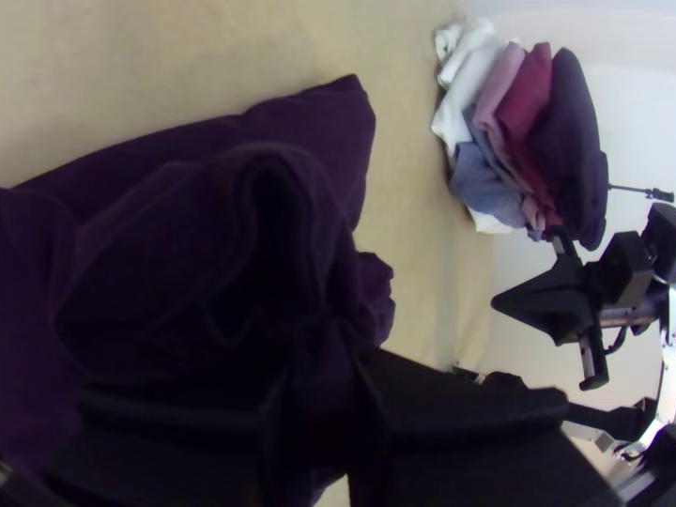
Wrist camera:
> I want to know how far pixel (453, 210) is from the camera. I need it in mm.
Approximately 447 mm
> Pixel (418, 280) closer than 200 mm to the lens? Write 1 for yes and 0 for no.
0
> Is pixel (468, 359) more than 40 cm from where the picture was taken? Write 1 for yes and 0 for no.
1
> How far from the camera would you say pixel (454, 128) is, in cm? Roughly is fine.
Approximately 37 cm
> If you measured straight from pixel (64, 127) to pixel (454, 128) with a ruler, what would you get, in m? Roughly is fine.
Approximately 0.39 m
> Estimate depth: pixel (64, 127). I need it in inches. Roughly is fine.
Approximately 4 in
